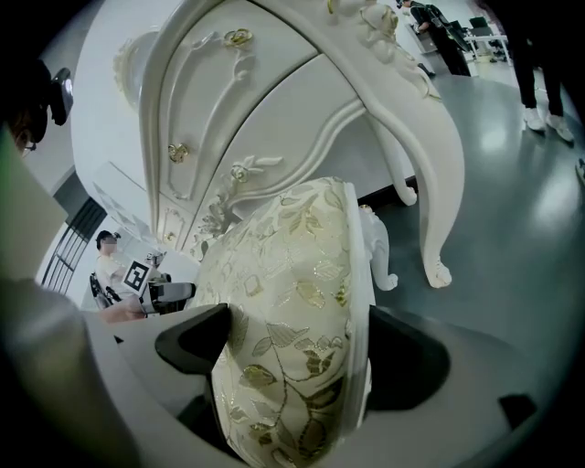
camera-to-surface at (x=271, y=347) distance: 6cm
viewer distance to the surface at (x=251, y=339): 6cm
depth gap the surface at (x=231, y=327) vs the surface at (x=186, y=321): 3cm
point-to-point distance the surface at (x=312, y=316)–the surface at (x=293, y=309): 1cm
